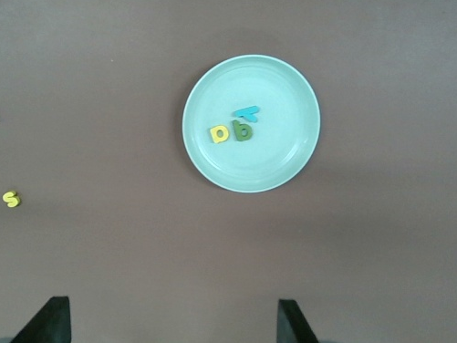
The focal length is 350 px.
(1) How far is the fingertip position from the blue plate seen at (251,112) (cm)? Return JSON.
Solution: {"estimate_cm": 39.8}
